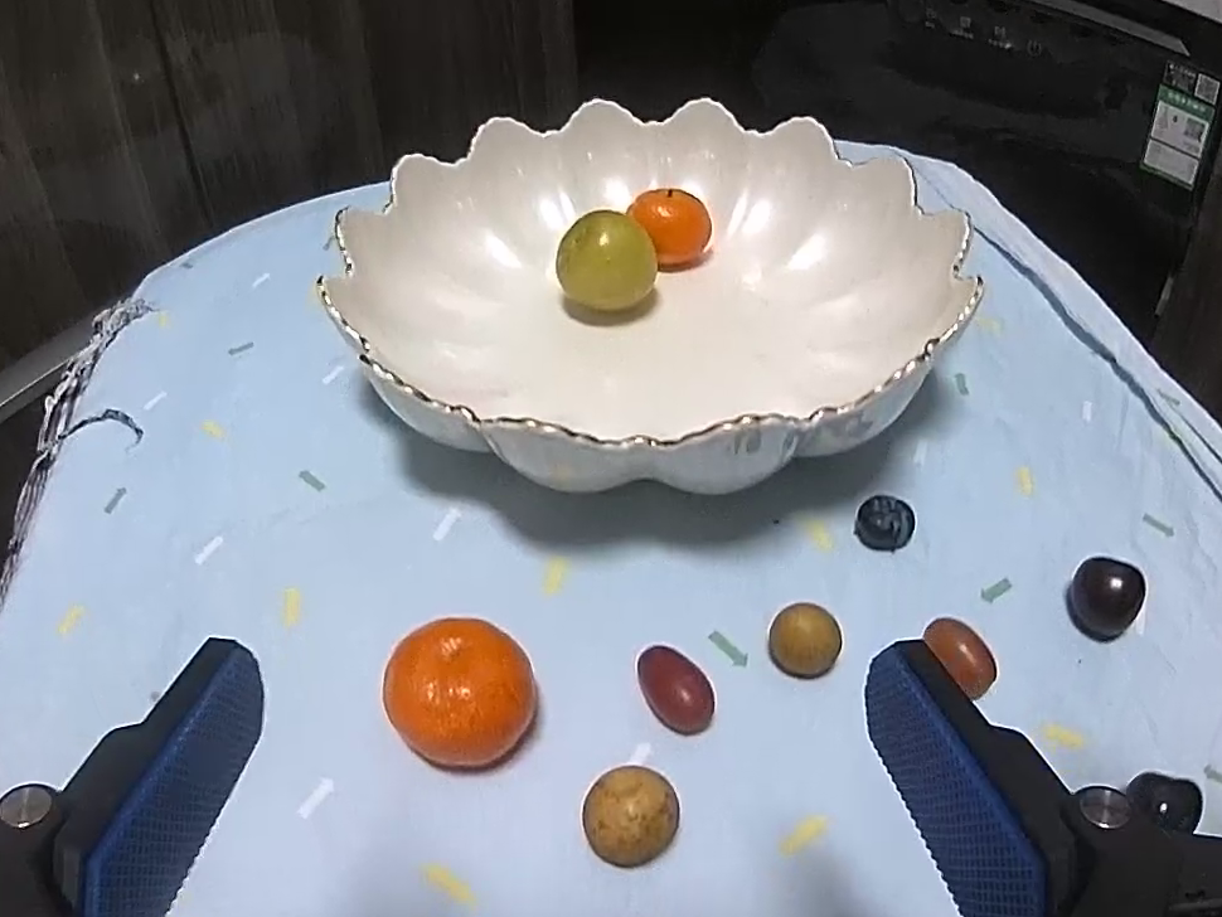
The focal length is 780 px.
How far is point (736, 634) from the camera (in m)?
0.24
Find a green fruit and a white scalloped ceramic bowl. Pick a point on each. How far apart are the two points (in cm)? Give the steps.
Green fruit: at (604, 252), depth ≈ 34.4 cm
White scalloped ceramic bowl: at (827, 297), depth ≈ 36.7 cm
Difference in the image plane ≈ 11.4 cm
Depth difference = 36.7 - 34.4 = 2.3 cm
Straight-line distance = √(difference in the image plane² + depth difference²) = √(11.4² + 2.3²) = 11.6 cm
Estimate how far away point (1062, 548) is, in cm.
25.0
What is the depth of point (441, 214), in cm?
39.2
